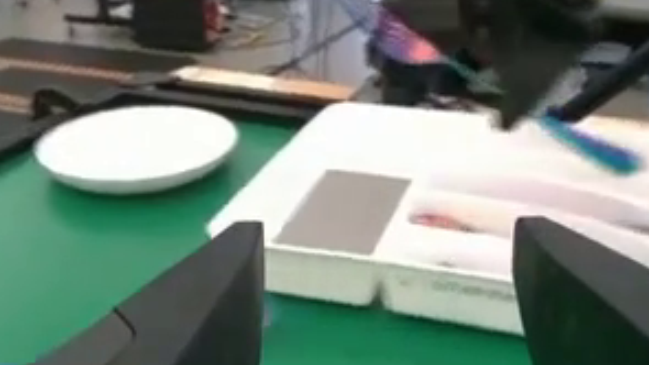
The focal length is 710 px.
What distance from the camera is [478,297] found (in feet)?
1.547

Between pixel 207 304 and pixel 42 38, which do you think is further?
pixel 42 38

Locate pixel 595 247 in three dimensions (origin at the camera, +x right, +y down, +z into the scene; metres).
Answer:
(0.035, 0.008, 0.094)

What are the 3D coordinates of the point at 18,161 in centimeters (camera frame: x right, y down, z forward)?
(-32.9, -2.3, 76.4)

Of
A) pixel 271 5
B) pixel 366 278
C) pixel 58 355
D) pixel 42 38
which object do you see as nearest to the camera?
pixel 58 355

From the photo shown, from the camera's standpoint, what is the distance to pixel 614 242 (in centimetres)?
52.9

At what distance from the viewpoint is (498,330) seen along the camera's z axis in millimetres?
481

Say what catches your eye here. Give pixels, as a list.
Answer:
- white tray (559, 203)

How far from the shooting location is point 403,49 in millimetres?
707

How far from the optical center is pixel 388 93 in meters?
0.795

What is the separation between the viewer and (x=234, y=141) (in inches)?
29.33

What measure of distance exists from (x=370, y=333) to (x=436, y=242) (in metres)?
0.080

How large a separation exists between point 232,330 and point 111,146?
72.2 cm

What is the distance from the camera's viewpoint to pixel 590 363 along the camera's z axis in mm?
82

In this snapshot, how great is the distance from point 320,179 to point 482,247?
9.20 inches

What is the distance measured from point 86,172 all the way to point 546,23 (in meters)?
0.471

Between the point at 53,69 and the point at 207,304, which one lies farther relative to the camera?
the point at 53,69

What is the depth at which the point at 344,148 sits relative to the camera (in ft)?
2.425
